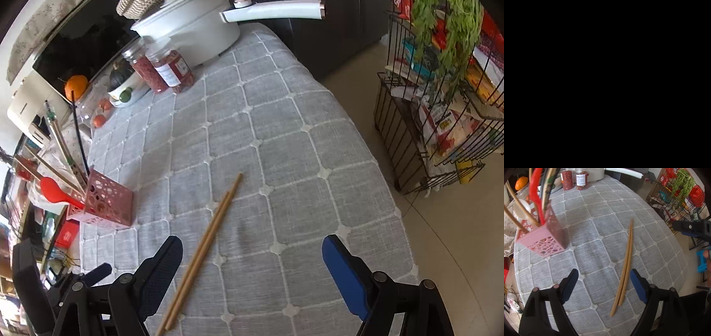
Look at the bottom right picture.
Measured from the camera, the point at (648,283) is 7.4 cm away.
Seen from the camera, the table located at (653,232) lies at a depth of 21.2 cm.
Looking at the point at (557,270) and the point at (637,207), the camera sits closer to the point at (557,270).
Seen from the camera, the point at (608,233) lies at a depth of 19.8 cm.
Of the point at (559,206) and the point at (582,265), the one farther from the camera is the point at (559,206).
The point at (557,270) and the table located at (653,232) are 28.3 cm apart.
